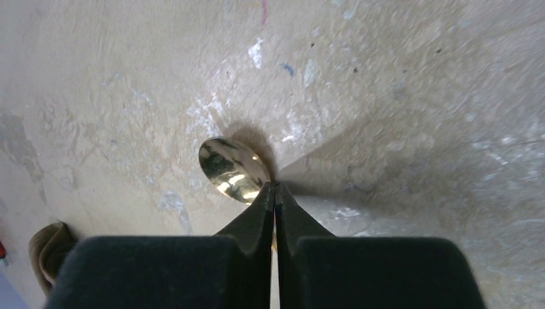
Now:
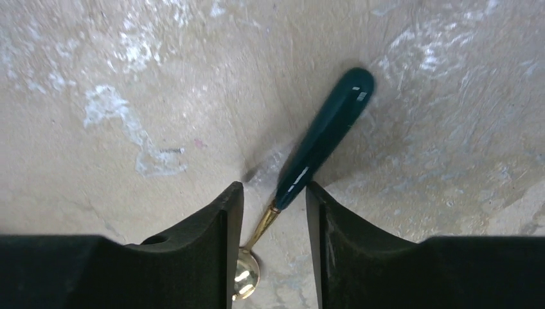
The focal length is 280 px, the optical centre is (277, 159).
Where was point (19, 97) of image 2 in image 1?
[128, 180]
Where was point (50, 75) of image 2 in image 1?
[146, 176]
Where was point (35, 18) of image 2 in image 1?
[147, 148]
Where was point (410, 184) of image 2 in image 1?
out of view
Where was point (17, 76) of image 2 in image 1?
[130, 170]
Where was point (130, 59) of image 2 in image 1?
[190, 184]
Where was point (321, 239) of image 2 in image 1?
on the gripper
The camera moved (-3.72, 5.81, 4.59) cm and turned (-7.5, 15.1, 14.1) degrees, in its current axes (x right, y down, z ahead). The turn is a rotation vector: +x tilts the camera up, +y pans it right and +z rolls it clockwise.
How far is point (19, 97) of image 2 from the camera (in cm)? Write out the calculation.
In image 1: (128, 180)
Lens distortion: small
With the camera's turn undone = (128, 180) rotated by (7.5, -15.1, -14.1) degrees = (26, 197)
Shift in y = 197 - 97 = 100 px
Pixels from centre = 197 - 159 = 38 px
Depth = (focal length * move down - pixels from centre * move ahead) / shift = (280 * 5.81 - 38 * 4.59) / 100 = (1626.8 - 174.42) / 100 = 1452.38 / 100 = 14.5 cm
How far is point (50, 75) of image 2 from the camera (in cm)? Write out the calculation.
In image 1: (146, 176)
Lens distortion: small
With the camera's turn undone = (146, 176) rotated by (7.5, -15.1, -14.1) degrees = (48, 186)
Shift in y = 186 - 75 = 111 px
Pixels from centre = 186 - 159 = 27 px
Depth = (focal length * move down - pixels from centre * move ahead) / shift = (280 * 5.81 - 27 * 4.59) / 111 = (1626.8 - 123.93) / 111 = 1502.87 / 111 = 13.5 cm
